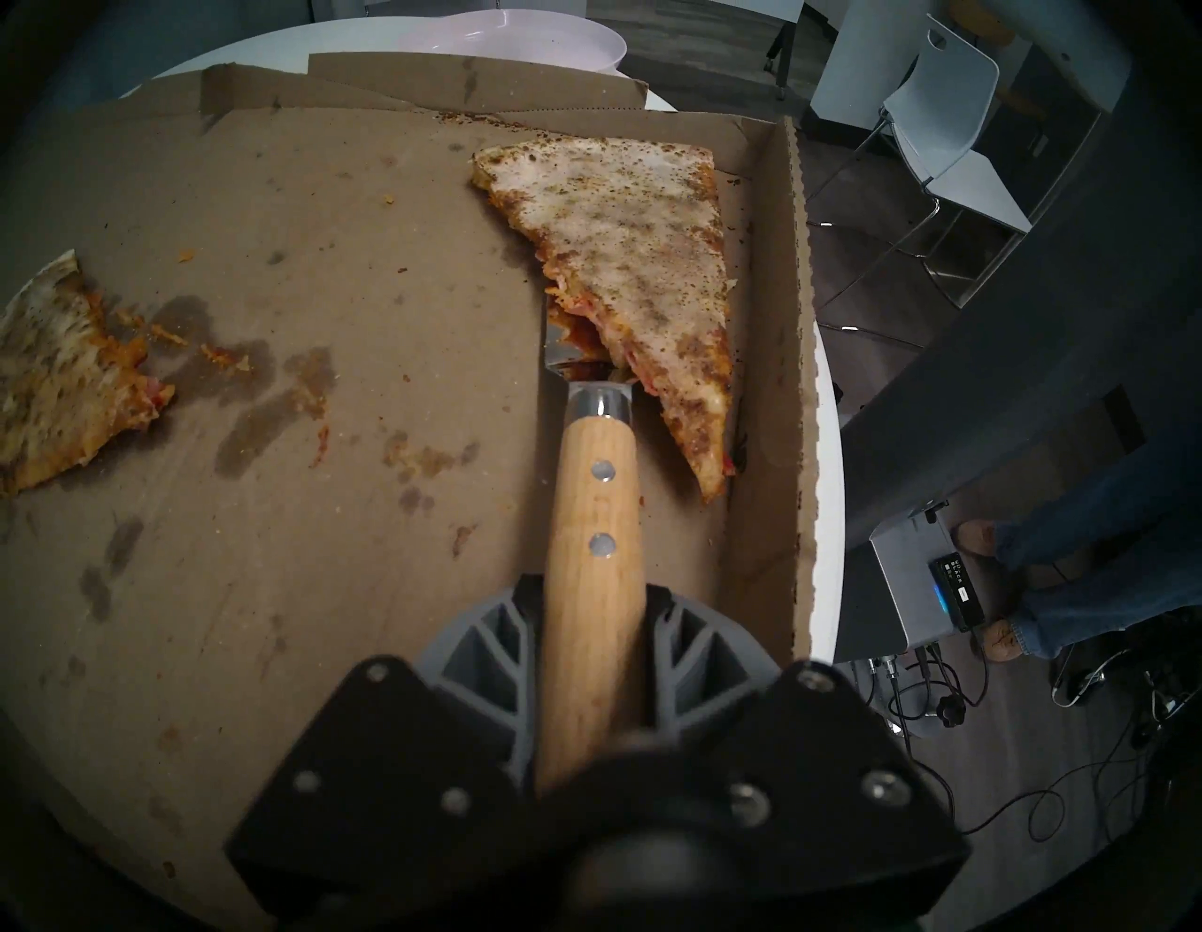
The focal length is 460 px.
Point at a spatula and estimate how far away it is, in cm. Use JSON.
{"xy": [594, 590], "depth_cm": 10.5}
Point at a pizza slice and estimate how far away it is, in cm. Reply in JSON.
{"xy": [620, 215], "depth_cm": 21.0}
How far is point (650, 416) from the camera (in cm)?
17.3
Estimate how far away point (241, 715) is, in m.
0.114
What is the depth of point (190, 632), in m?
0.121
